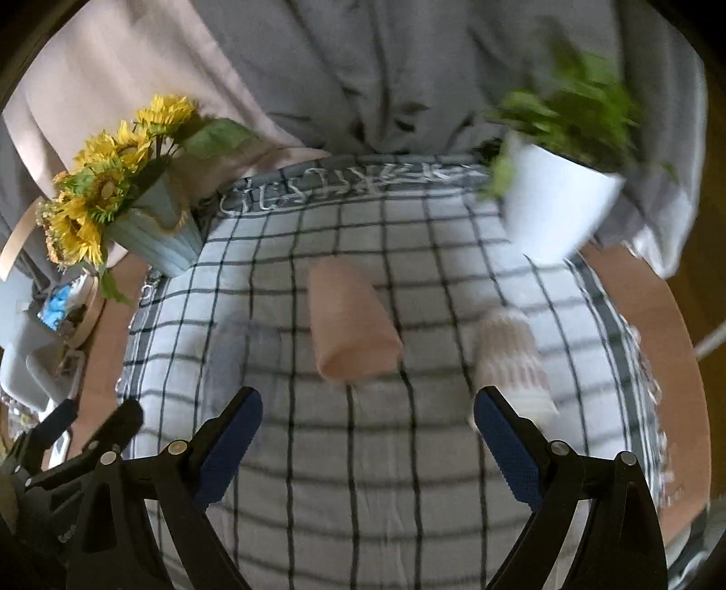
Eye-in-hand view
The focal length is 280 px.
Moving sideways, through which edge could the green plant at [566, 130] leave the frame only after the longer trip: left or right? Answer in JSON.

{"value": "left"}

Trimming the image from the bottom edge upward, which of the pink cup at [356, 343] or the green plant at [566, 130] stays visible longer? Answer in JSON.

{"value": "the green plant"}

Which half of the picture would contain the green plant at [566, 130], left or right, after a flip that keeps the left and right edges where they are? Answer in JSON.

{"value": "right"}

